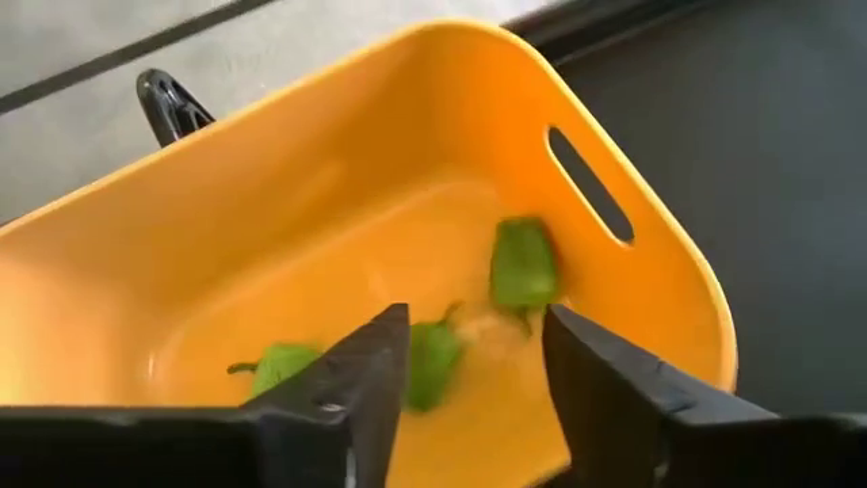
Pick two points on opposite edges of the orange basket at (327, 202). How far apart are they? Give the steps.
True size ≈ 19.2 cm
Edges: (11, 224), (660, 202)
Apparent size = √((660 - 11)² + (224 - 202)²) = 649 px
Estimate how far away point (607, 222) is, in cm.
20.6
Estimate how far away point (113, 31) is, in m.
1.454
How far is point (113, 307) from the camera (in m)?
0.173
